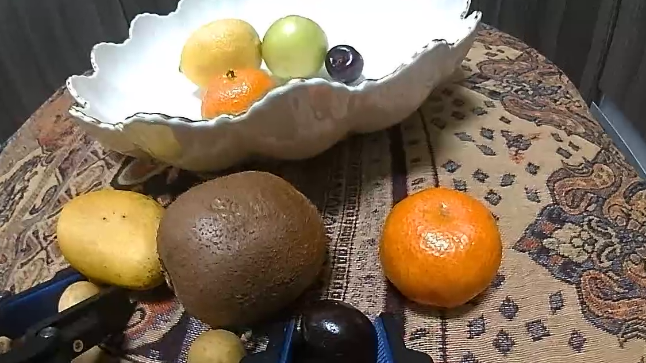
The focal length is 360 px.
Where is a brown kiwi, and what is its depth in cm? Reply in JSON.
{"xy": [241, 243], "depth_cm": 11.0}
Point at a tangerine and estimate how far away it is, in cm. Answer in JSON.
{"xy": [442, 238], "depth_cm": 11.4}
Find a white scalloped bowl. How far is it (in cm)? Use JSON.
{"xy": [410, 34], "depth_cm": 23.8}
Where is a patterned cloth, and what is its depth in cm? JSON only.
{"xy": [602, 319], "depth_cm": 11.6}
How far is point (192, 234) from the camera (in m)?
0.11
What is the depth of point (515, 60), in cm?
26.6
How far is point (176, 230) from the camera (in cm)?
11.3
